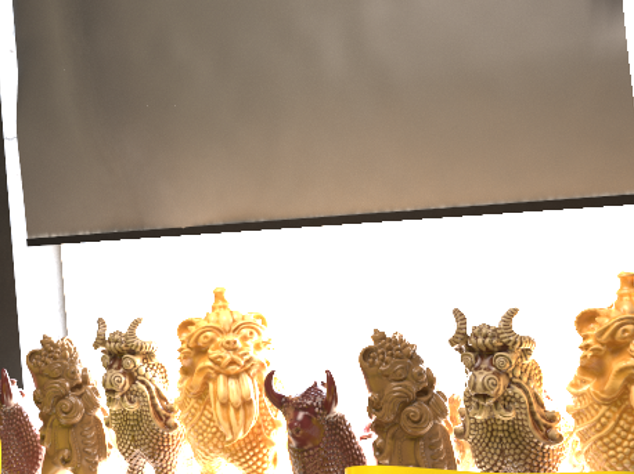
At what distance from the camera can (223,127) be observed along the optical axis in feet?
13.1

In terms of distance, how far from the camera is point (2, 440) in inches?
144

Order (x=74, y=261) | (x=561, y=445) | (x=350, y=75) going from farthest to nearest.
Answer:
(x=74, y=261)
(x=350, y=75)
(x=561, y=445)

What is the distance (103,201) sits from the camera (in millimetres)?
4242

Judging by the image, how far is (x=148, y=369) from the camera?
3.48m

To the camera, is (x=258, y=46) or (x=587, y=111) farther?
(x=258, y=46)

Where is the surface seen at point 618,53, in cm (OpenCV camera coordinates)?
(82, -51, 341)

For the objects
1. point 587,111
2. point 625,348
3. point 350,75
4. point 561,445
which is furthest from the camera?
point 350,75

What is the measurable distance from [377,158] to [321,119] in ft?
0.72

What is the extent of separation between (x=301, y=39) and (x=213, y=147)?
1.53 feet

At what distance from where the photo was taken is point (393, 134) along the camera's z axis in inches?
147

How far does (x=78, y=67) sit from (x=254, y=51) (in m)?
0.73

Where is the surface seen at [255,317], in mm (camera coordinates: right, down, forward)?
(-170, 217, 3384)

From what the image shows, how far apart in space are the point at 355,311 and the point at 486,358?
3.99 ft

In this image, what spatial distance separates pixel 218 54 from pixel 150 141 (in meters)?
0.38

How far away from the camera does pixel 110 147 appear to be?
422cm

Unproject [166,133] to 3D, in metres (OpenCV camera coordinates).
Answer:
(-0.50, -0.35, 4.06)

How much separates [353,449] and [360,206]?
87 cm

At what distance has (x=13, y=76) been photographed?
448 cm

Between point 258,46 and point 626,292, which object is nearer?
point 626,292

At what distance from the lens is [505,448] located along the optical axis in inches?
119

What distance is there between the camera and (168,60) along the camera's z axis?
4.05m

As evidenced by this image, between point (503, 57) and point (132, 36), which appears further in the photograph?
point (132, 36)
